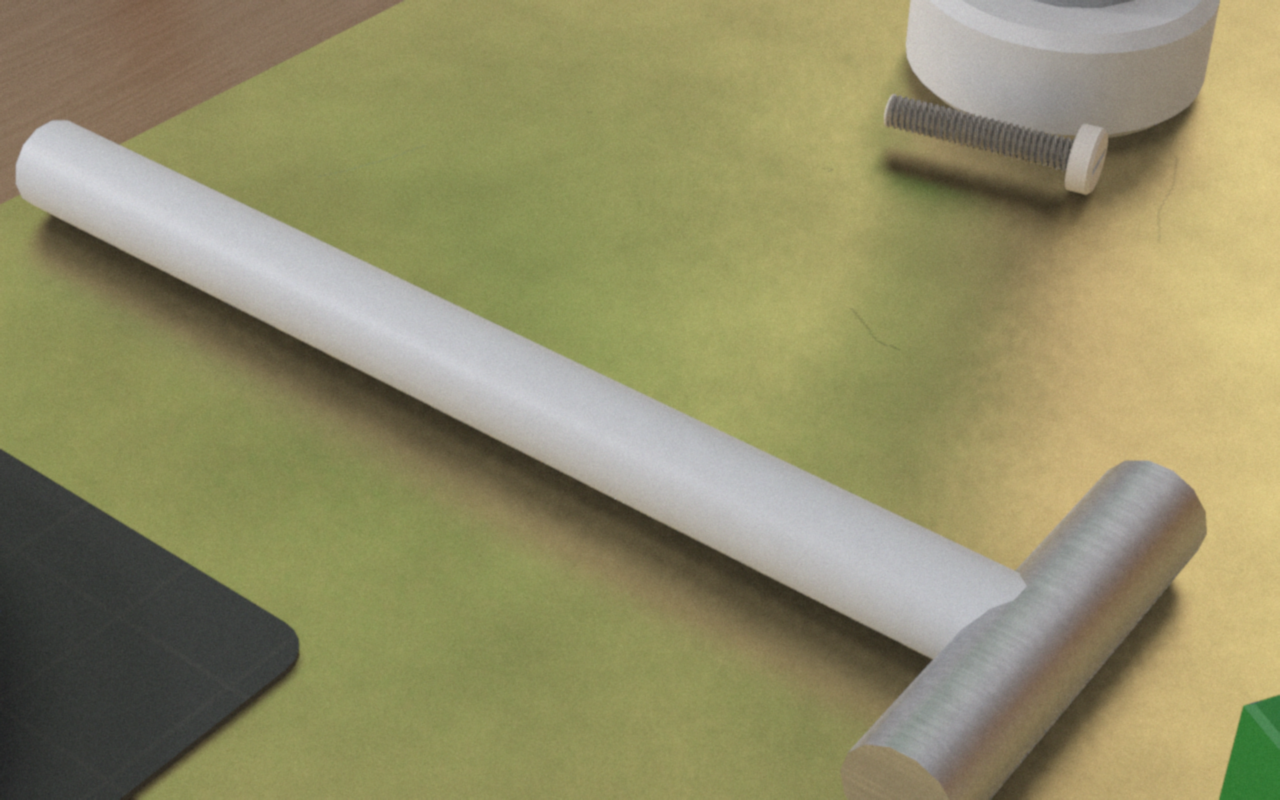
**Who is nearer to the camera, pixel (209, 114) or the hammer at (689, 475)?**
the hammer at (689, 475)

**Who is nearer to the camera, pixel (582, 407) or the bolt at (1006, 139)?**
pixel (582, 407)

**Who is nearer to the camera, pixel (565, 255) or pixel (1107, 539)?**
pixel (1107, 539)

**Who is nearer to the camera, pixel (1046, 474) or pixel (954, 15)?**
pixel (1046, 474)

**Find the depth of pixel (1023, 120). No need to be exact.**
668 mm

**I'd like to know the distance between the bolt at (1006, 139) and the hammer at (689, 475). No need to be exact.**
186 mm

